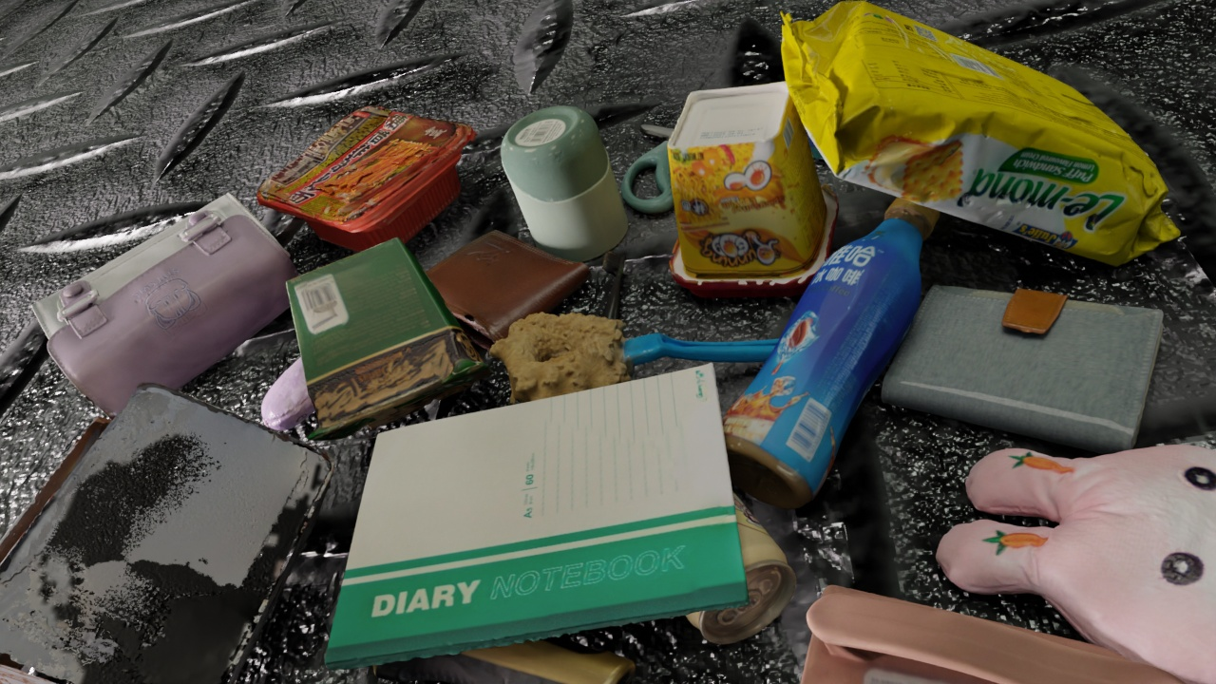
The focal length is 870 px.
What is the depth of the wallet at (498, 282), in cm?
70.2
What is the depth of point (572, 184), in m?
0.68
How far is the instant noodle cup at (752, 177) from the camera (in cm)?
62.1
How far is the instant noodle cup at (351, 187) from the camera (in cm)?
83.6
